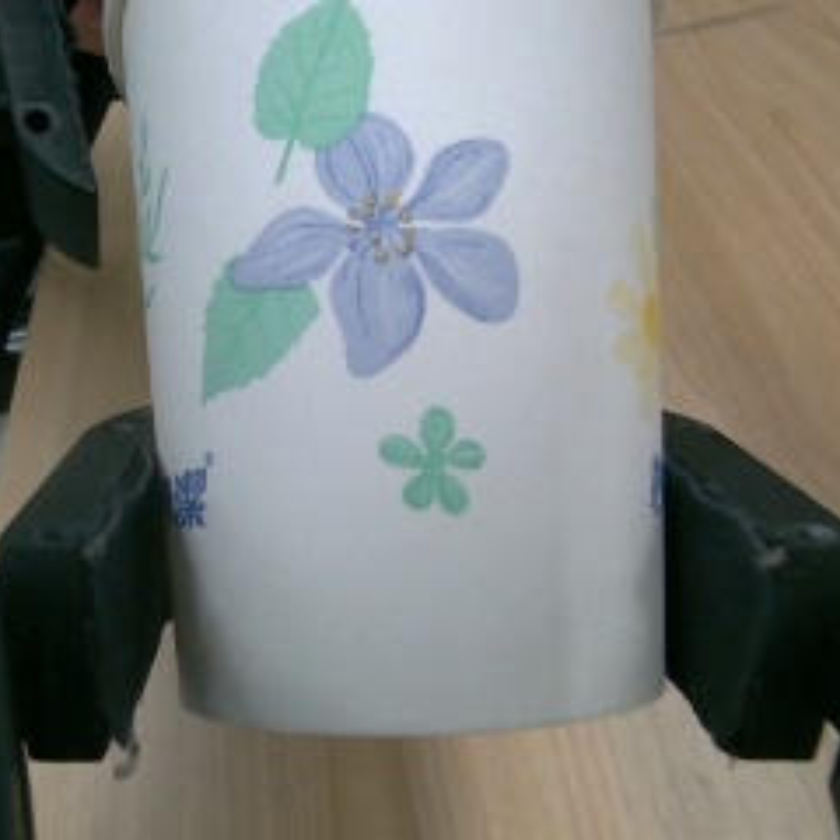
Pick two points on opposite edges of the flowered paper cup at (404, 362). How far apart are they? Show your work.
Actual size ≈ 5.2 cm
Edge pixels: (152, 371), (656, 355)
Size in pixels = √((656 − 152)² + (371 − 355)²) = 504 px
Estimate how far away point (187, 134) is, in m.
0.07
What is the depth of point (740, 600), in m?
0.07
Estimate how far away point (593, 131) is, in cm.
7.2
